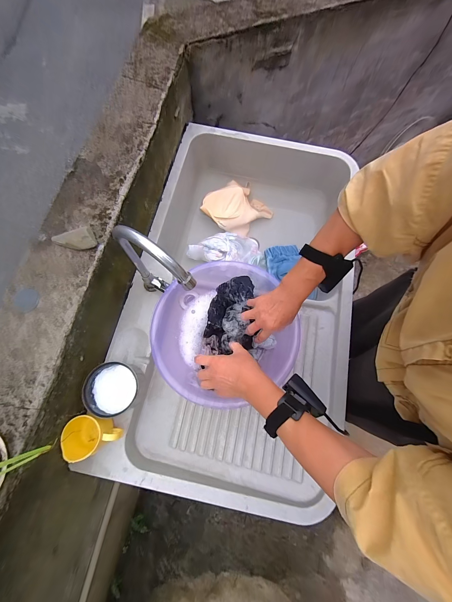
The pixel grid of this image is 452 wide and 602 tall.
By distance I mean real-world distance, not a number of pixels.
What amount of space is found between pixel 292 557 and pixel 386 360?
3.857ft

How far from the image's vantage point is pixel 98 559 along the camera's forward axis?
775mm

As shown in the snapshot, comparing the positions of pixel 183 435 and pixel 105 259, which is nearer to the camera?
pixel 105 259

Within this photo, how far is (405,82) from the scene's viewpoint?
1133 mm

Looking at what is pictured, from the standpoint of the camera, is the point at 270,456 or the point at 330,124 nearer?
the point at 270,456

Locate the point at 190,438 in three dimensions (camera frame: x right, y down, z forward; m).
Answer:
(-0.081, 0.316, 0.549)

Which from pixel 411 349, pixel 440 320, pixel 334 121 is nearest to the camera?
pixel 440 320

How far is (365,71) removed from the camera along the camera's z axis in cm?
98.8

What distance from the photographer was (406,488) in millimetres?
225

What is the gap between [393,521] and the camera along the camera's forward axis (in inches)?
8.66

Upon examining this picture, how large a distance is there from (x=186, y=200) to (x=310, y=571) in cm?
159.9

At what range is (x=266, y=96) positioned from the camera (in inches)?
35.51

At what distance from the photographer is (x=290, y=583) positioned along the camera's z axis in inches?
39.08

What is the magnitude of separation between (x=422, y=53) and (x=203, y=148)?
3.612 feet

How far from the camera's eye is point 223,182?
911mm

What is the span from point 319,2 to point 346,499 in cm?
125.8

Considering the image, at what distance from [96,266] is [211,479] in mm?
504

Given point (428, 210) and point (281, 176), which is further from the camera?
point (281, 176)

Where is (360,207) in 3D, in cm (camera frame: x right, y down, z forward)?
(19.1, -13.3, 33.8)

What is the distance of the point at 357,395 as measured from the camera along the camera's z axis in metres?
0.551

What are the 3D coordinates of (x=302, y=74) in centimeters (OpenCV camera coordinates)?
(28.7, -85.6, 90.2)

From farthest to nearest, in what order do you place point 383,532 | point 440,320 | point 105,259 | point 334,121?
point 334,121 → point 105,259 → point 440,320 → point 383,532

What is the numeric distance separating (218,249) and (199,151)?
0.348m
